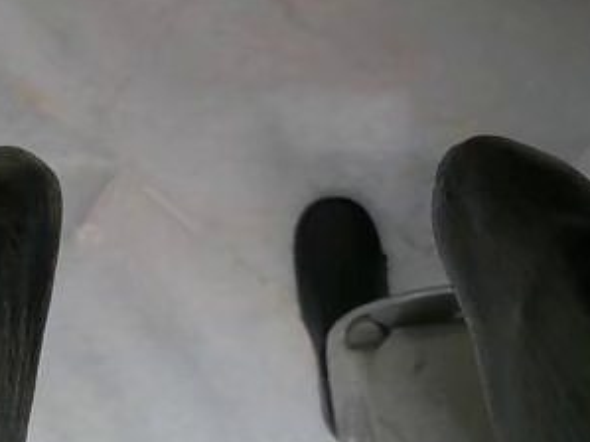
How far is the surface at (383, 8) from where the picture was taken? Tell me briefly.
The depth at the surface at (383, 8) is 655 millimeters.

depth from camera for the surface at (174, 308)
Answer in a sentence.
Seen from the camera, the surface at (174, 308) lies at a depth of 657 millimeters.

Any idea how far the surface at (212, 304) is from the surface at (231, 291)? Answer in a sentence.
Measured point to point, the surface at (212, 304) and the surface at (231, 291) are 20 millimeters apart.

